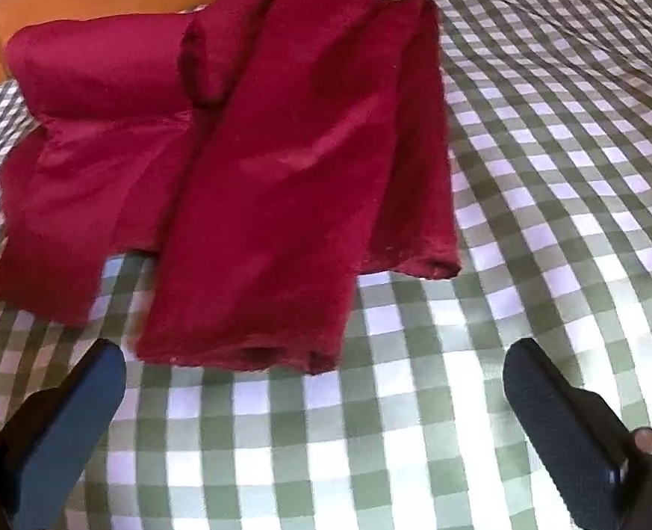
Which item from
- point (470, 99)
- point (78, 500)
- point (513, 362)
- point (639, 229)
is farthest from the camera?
point (470, 99)

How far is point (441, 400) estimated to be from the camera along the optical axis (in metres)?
0.162

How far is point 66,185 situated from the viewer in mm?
256

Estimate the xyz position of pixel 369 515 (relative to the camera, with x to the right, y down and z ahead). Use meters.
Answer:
(0.016, 0.090, 0.146)

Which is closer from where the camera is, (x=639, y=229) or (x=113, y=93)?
(x=639, y=229)

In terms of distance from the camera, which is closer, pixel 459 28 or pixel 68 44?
pixel 68 44

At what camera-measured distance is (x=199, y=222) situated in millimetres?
219

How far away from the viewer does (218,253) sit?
208mm

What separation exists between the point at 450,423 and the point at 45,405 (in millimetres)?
132

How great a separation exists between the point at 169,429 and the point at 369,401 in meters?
0.080

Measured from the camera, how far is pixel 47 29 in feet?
0.750

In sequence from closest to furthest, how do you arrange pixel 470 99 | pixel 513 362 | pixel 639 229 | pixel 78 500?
1. pixel 513 362
2. pixel 78 500
3. pixel 639 229
4. pixel 470 99

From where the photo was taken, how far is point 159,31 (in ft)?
0.782

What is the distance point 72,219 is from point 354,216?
17.1cm

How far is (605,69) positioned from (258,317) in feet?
1.156

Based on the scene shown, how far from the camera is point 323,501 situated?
0.149 metres

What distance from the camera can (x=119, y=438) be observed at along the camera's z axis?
0.547 feet

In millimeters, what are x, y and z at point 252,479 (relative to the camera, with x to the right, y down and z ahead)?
(-26, 80, 156)

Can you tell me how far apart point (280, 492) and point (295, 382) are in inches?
1.75

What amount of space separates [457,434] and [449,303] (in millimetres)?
58

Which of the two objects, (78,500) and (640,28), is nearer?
(78,500)

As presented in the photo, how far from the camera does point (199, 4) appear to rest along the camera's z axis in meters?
0.540

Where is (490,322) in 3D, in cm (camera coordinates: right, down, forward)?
(6.8, 2.5, 18.0)
